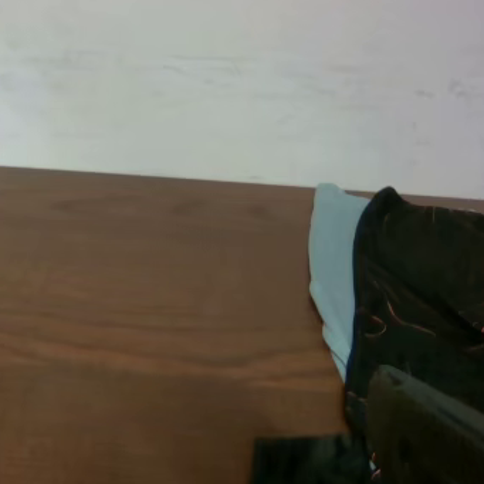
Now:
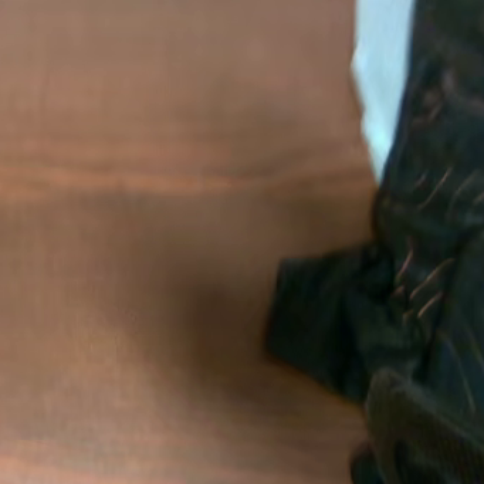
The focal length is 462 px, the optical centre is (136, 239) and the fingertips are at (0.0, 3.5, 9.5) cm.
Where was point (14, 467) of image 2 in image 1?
out of view
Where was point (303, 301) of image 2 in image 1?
[280, 480]
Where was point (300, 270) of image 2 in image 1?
[276, 449]
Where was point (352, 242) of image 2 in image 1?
[324, 431]
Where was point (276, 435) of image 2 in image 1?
out of view
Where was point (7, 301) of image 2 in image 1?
out of view
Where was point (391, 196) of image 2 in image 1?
[354, 390]
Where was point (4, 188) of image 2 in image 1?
out of view
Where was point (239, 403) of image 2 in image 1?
out of view
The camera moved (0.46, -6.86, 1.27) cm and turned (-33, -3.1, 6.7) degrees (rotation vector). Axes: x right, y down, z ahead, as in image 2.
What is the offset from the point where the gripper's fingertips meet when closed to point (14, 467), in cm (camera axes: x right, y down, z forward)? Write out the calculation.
Same point in image 1: out of view, so can't triangulate
Estimated depth ≈ 23.9 cm
Right of the camera = (x − centre x) × depth ÷ focal length = (14 − 136) × 23.9 ÷ 462 = -6.3 cm
Down from the camera = (y − centre y) × depth ÷ focal length = (467 − 239) × 23.9 ÷ 462 = 11.8 cm
Offset = (right, down, depth) − fingertips = (-6.3, 11.8, 23.9) − (0.0, 3.5, 9.5) = (-6.3, 8.3, 14.4) cm
Would closing now pinch that exact spot? no
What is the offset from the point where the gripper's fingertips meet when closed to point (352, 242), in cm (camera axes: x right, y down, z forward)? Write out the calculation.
Same point in image 1: (324, 431)
Lens distortion: small
Corrected for the turn = (324, 431) rotated by (33, 3.1, -6.7) degrees = (349, 132)
Shift in y = 132 − 242 = -110 px
Pixels from centre = 132 − 239 = -107 px
Depth = (focal length × move down − pixels from centre × move ahead) ÷ shift = (462 × (-6.86) − (-107) × 1.27) ÷ (-110) = (-3169.32 − (-135.89)) ÷ (-110) = -3033.43 ÷ (-110) = 27.6 cm
Right of the camera = (x − centre x) × depth ÷ focal length = (352 − 136) × 27.6 ÷ 462 = 12.9 cm
Down from the camera = (y − centre y) × depth ÷ focal length = (242 − 239) × 27.6 ÷ 462 = 0.2 cm
Offset = (right, down, depth) − fingertips = (12.9, 0.2, 27.6) − (0.0, 3.5, 9.5) = (12.9, -3.3, 18.1) cm
Would closing now pinch that exact spot? no
